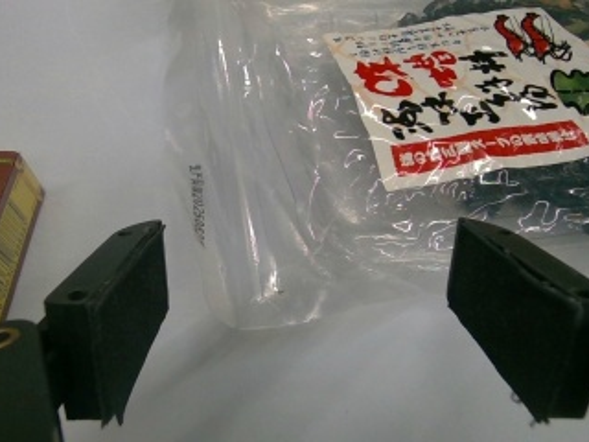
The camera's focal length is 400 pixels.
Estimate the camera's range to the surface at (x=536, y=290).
Somewhere near 7.2 centimeters.

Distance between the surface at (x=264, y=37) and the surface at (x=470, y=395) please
roughly 19.5 centimeters

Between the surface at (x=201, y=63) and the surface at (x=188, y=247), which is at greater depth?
It's the surface at (x=201, y=63).

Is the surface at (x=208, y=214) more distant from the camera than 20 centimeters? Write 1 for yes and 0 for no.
0

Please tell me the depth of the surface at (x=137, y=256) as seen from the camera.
Estimated at 7.6 centimeters.

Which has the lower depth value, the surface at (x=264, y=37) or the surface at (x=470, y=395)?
Pretty sure it's the surface at (x=470, y=395).

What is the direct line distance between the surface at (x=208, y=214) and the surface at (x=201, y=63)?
9.4 centimeters or so.

